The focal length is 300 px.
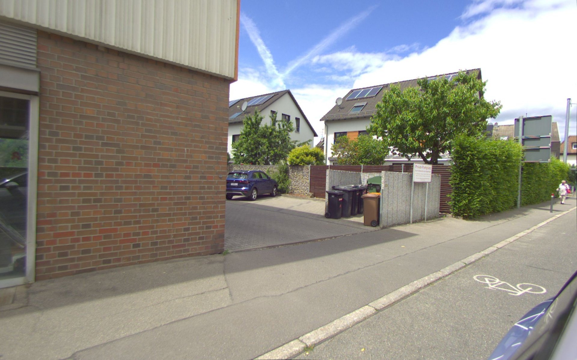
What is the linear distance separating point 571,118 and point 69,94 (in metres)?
38.5

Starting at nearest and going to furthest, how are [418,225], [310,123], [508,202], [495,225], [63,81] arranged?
[63,81], [418,225], [495,225], [508,202], [310,123]

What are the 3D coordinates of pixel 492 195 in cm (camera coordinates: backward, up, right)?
(-1181, -73, 823)

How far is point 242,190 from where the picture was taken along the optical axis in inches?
601

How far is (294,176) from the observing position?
18540mm

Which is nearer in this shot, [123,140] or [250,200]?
[123,140]

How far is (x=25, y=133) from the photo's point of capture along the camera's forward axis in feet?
11.6

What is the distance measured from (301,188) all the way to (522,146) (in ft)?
37.2

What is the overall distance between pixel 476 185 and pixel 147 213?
36.0 feet

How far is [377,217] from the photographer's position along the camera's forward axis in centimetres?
868

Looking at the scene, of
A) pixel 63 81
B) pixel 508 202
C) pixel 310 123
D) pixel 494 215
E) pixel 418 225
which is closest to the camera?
pixel 63 81

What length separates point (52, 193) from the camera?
3.76 meters

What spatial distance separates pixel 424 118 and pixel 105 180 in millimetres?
11698

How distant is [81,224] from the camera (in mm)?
3979

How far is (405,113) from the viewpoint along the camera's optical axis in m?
12.6

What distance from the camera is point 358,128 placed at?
1081 inches

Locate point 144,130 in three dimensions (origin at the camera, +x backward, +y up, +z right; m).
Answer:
(-4.42, 0.66, -2.08)

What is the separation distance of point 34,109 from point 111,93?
0.89 meters

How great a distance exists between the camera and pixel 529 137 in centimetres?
1531

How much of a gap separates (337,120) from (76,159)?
87.4 ft

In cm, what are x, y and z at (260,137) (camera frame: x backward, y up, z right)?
(-2621, 333, -215)

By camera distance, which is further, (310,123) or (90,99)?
(310,123)
